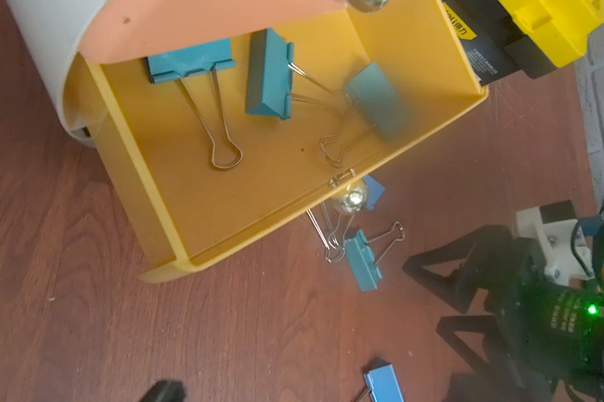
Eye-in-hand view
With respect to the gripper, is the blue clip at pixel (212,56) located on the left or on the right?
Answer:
My answer: left.
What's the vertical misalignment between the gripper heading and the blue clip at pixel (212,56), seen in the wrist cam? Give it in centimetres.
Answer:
A correction of 3.3 centimetres up.
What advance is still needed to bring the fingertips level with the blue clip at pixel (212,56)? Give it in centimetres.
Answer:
The blue clip at pixel (212,56): 17.3 centimetres.
